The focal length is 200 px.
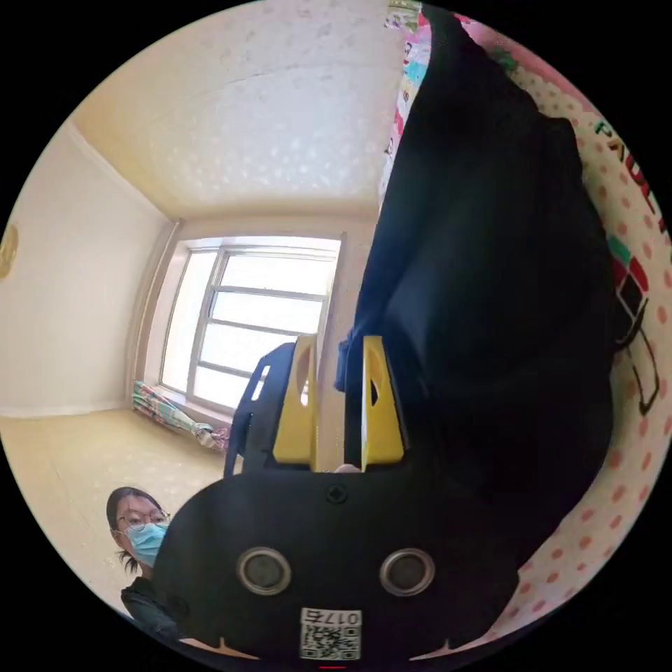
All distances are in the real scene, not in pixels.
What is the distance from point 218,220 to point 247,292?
93.7 cm

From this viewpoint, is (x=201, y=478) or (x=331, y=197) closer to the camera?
(x=201, y=478)

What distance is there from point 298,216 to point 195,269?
137.5 centimetres

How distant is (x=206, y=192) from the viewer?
128.1 centimetres

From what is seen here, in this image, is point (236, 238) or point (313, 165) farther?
point (236, 238)

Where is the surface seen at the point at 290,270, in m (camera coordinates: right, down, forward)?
(-0.456, -0.705, 1.804)

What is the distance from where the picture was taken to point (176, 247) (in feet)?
5.444

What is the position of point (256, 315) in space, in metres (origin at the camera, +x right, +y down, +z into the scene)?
(-0.767, -0.265, 1.757)

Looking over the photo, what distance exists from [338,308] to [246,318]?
0.904 m

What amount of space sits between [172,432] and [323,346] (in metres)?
1.730

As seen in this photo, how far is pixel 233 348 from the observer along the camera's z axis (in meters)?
1.732

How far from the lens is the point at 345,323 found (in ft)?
5.100

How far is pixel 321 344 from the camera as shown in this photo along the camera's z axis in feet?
5.031

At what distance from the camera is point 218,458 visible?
1332 mm

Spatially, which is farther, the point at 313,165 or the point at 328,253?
the point at 328,253

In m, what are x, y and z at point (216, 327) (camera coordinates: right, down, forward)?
(-1.220, -0.164, 1.767)

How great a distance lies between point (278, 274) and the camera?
180.7 cm

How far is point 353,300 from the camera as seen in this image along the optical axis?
1550mm

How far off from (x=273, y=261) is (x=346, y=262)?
78.6 cm

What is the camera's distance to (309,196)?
1403 millimetres

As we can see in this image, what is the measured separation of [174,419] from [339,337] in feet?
5.446
